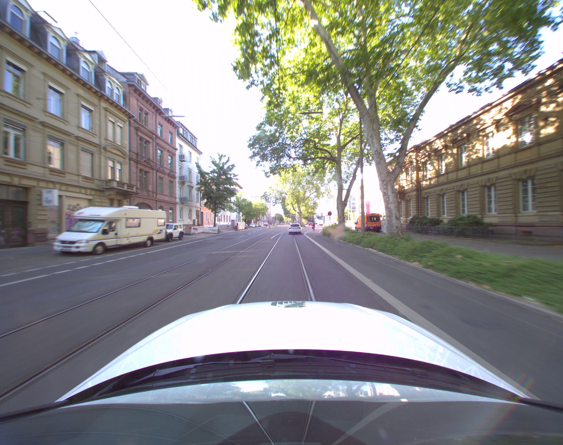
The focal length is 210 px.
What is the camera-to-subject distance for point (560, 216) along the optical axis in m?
12.4

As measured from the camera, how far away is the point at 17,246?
522 inches

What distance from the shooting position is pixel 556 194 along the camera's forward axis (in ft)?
41.0

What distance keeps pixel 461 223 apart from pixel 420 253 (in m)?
11.6

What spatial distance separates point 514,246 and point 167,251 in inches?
736

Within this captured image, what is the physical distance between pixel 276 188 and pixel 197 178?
1081 inches

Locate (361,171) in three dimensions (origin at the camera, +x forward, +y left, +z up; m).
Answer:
(14.27, -5.13, 3.32)

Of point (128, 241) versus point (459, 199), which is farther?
point (459, 199)

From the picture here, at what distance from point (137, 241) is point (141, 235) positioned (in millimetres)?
581

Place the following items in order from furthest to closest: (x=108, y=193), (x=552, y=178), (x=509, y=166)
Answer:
1. (x=108, y=193)
2. (x=509, y=166)
3. (x=552, y=178)

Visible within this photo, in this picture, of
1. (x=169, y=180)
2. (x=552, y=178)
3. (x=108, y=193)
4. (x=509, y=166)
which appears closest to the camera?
(x=552, y=178)

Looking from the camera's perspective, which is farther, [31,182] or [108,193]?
[108,193]

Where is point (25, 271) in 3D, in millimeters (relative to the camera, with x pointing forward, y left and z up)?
(7909, 9771, -1864)

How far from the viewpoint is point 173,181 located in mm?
31417

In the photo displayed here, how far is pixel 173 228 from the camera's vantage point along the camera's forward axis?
2025 centimetres

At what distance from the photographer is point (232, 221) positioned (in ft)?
233

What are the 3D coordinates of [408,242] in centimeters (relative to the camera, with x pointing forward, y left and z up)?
(847, -496, -86)

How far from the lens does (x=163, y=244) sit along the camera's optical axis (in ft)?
58.7

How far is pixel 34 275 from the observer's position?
7051 millimetres

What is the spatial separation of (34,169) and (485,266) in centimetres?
2348

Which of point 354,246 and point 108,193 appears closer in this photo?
point 354,246

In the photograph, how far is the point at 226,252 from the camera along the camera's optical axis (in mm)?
11035

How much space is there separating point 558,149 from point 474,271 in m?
14.6
